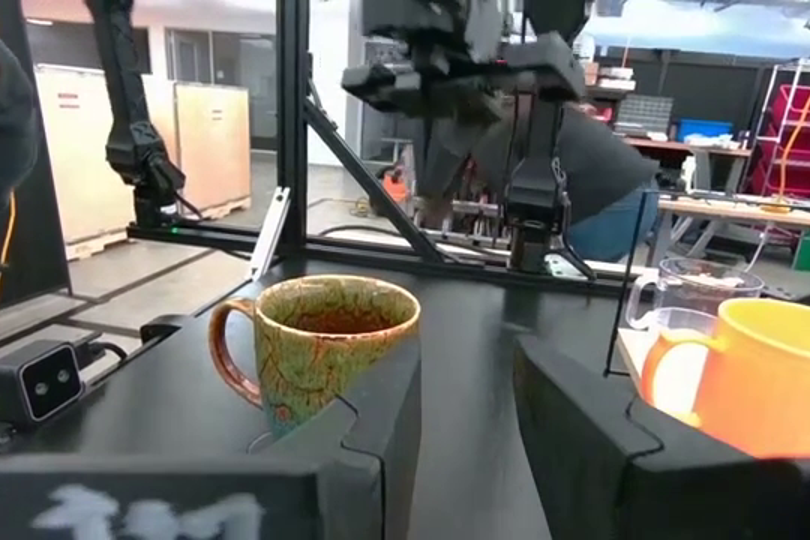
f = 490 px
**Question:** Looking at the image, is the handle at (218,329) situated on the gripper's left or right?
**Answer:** left

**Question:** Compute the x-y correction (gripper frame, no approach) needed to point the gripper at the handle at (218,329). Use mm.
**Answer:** 148 mm to the left and 97 mm down

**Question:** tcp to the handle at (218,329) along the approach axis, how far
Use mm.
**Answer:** around 196 mm

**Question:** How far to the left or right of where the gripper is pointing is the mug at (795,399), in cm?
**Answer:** 17.7 cm to the right

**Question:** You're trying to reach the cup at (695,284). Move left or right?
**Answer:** right

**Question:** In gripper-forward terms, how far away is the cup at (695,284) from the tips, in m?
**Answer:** around 0.246 m

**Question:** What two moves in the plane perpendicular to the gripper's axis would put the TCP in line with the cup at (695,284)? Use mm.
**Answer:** 200 mm to the right and 84 mm down

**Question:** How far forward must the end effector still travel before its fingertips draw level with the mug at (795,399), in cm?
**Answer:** around 10.5 cm

